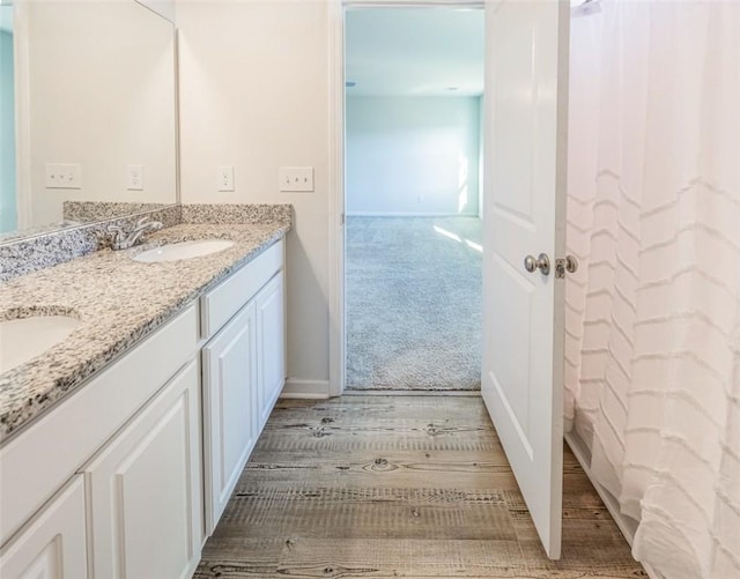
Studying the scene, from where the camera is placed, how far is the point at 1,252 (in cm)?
163

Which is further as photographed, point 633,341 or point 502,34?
point 502,34

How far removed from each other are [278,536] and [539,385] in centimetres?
90

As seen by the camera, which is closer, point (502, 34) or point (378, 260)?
point (502, 34)

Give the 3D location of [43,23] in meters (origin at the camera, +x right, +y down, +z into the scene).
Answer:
(-0.91, -0.74, 1.82)

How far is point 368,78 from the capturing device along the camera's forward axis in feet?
32.6

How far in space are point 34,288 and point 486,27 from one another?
6.72 ft

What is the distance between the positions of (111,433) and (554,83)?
4.35 ft

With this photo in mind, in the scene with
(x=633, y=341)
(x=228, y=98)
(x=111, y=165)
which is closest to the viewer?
(x=633, y=341)

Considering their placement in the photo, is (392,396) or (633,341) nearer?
(633,341)

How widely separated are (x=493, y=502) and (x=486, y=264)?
1.03 metres

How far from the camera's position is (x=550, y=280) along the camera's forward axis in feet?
5.65

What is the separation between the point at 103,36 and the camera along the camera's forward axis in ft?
7.22

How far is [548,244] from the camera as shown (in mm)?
1751

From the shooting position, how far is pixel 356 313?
4.79m

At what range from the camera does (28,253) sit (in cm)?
174

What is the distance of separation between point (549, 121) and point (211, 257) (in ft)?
3.46

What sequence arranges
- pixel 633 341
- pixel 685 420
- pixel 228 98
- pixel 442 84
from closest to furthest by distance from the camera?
pixel 685 420 < pixel 633 341 < pixel 228 98 < pixel 442 84

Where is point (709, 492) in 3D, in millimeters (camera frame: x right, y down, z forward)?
(745, 447, 1428)

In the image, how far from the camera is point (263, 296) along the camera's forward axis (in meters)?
2.44

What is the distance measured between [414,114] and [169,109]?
9.94 metres

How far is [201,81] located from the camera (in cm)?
291

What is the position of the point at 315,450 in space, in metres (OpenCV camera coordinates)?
(-0.22, 0.63, 2.55)
